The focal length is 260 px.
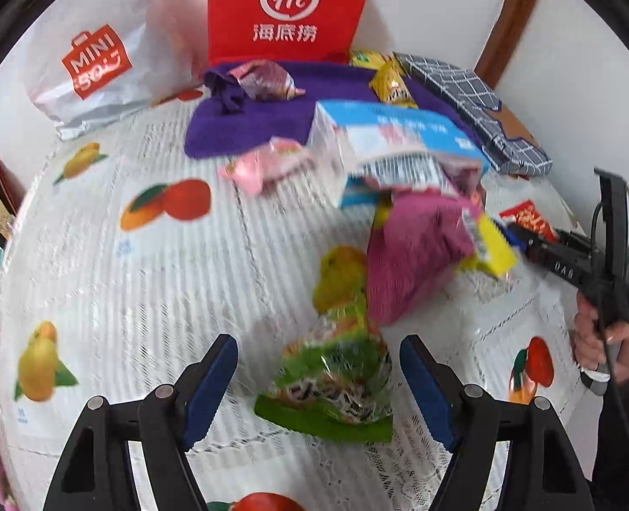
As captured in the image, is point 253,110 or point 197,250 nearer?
point 197,250

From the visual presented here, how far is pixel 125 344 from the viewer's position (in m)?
0.126

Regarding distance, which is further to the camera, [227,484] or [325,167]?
[325,167]

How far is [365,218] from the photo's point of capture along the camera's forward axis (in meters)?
0.206

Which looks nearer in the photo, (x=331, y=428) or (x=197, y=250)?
(x=331, y=428)

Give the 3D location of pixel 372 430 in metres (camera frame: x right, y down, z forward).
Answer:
(0.029, 0.087, 0.107)

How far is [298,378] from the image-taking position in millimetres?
109

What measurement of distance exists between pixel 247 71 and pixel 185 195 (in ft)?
0.595

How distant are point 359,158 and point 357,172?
1.1cm

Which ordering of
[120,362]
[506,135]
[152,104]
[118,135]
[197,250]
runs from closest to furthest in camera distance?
[120,362] → [197,250] → [118,135] → [152,104] → [506,135]

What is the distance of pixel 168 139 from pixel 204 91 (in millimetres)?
142

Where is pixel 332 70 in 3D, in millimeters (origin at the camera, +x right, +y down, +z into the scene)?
(27, -306, 352)

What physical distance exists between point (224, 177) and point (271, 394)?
17.6 centimetres

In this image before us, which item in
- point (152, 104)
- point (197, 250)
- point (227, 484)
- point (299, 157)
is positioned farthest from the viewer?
point (152, 104)

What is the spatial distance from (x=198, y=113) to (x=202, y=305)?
18.3cm

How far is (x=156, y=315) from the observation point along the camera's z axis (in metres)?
0.140

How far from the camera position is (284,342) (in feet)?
0.463

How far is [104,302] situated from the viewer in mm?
137

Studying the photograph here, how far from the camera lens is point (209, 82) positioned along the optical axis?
1.007 feet

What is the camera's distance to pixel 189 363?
0.416 feet

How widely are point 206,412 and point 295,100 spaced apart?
13.90 inches

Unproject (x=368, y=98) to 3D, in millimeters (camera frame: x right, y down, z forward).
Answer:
(81, -241, 343)

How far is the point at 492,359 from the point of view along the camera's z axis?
15.1 centimetres
